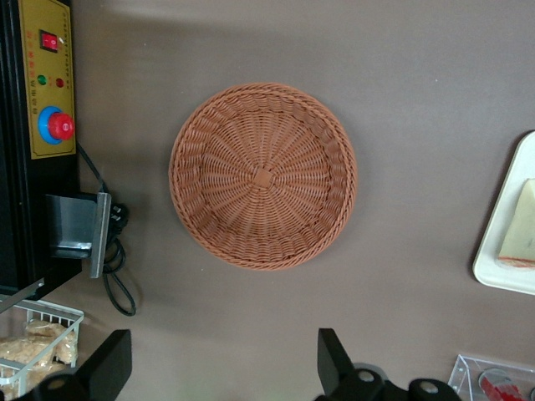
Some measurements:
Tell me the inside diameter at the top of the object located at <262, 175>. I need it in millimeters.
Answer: 272
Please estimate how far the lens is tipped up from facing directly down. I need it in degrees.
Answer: 14
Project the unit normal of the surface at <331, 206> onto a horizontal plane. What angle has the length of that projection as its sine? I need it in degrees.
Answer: 52
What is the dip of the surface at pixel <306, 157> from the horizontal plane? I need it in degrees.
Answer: 1
